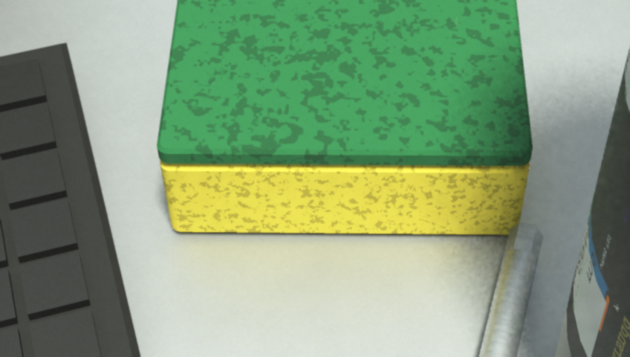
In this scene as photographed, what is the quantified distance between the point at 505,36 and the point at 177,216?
106mm

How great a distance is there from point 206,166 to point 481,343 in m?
0.09

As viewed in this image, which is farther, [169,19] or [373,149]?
[169,19]

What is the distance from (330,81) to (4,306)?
106 mm

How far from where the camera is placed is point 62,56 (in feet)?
1.26

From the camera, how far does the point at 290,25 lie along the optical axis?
35.7 cm

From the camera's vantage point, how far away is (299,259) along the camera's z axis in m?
0.35

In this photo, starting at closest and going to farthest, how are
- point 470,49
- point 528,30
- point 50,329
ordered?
point 50,329 < point 470,49 < point 528,30

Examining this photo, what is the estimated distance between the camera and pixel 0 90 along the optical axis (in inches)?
14.61

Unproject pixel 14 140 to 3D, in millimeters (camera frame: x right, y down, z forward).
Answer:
(-87, -11, 358)

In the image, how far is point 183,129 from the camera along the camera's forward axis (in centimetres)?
33.2

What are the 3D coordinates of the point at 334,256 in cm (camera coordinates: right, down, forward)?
(0.6, 2.2, 35.0)

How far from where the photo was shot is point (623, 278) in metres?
0.24

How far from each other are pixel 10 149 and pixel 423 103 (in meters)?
0.12

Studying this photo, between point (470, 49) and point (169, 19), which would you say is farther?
point (169, 19)

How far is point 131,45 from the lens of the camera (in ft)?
1.33

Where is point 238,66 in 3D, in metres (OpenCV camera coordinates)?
(-0.021, -0.031, 0.347)

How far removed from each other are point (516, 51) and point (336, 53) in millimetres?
50

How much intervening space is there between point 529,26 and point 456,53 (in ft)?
0.23

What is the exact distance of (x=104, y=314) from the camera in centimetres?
32.3

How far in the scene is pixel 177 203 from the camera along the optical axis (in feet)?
1.13

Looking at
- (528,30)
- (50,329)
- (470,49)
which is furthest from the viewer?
(528,30)

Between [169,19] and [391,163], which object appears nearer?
[391,163]
